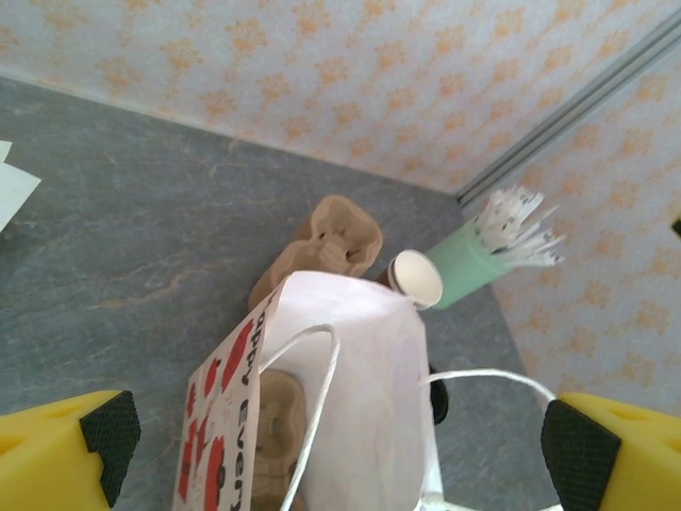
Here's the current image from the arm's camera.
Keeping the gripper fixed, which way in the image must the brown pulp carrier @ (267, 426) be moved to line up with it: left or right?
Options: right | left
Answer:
right
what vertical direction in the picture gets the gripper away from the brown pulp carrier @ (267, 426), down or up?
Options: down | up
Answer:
up
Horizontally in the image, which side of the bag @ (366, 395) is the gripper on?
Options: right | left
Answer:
left
